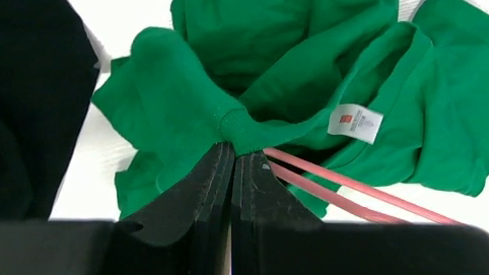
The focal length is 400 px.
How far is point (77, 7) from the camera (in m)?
0.336
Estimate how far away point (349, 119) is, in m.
0.272
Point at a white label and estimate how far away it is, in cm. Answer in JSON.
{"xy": [352, 121], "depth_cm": 27.1}
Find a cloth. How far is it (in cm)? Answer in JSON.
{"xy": [14, 60], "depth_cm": 32.4}
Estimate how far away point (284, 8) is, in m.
0.307
